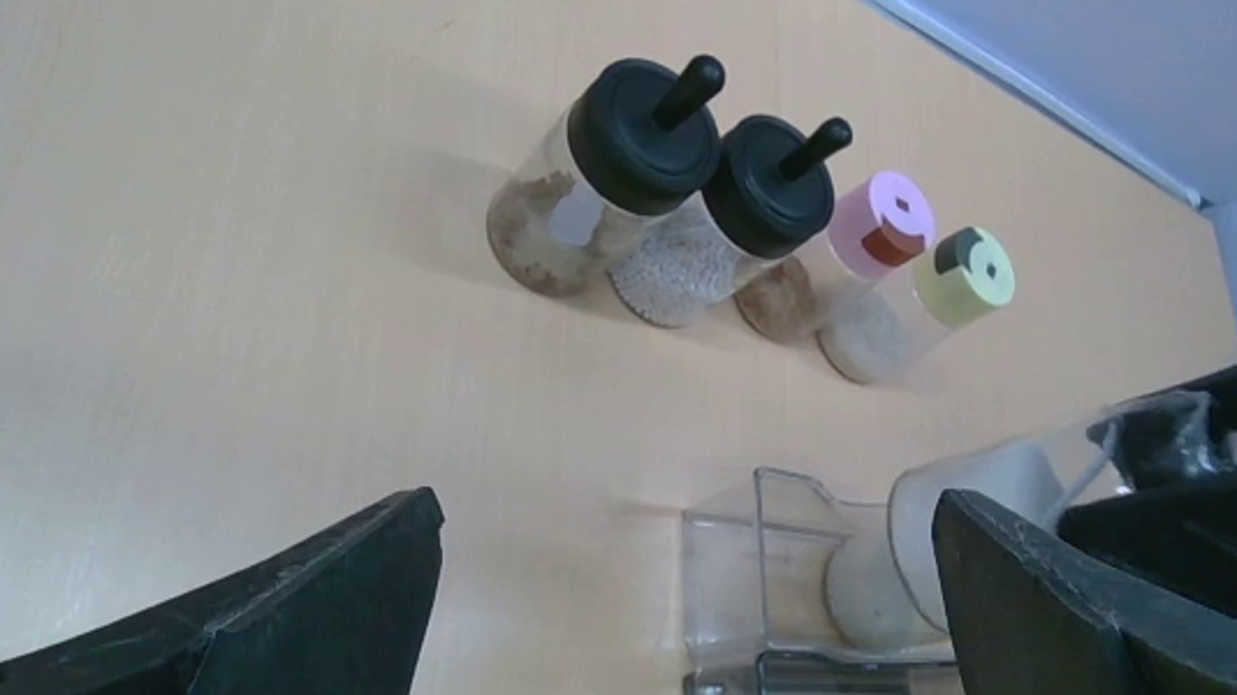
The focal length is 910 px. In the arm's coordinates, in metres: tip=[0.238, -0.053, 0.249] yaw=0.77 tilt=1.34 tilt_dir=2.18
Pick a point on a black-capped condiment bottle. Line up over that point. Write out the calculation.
Black-capped condiment bottle: at (770, 193)
Going straight down, the gripper lands at: (330, 663)
Error right in the picture ≈ 0.127 m
Error up in the picture ≈ 0.197 m
Picture right, in the arm's axes = (cos(yaw), sin(yaw)) = (cos(0.77), sin(0.77)) = (0.718, 0.696)
Picture up, in the arm's axes = (-sin(yaw), cos(yaw)) = (-0.696, 0.718)
Move = error right × picture right + error up × picture up = 0.127 × (0.718, 0.696) + 0.197 × (-0.696, 0.718) = (-0.046, 0.230) m
New position = tip + move = (0.238, -0.053) + (-0.046, 0.230) = (0.192, 0.177) m
Distance to move = √((-0.046)² + 0.230²) = 0.235 m
Lined up before moving (within 0.02 m)? 0.235 ≥ 0.02, so no
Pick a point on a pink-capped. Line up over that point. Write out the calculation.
Pink-capped: at (879, 228)
Going straight down, the gripper lands at: (330, 663)
Error right in the picture ≈ 0.198 m
Error up in the picture ≈ 0.209 m
Picture right, in the arm's axes = (cos(yaw), sin(yaw)) = (cos(0.77), sin(0.77)) = (0.718, 0.696)
Picture up, in the arm's axes = (-sin(yaw), cos(yaw)) = (-0.696, 0.718)
Move = error right × picture right + error up × picture up = 0.198 × (0.718, 0.696) + 0.209 × (-0.696, 0.718) = (-0.003, 0.288) m
New position = tip + move = (0.238, -0.053) + (-0.003, 0.288) = (0.235, 0.235) m
Distance to move = √((-0.003)² + 0.288²) = 0.288 m
Lined up before moving (within 0.02 m)? 0.288 ≥ 0.02, so no
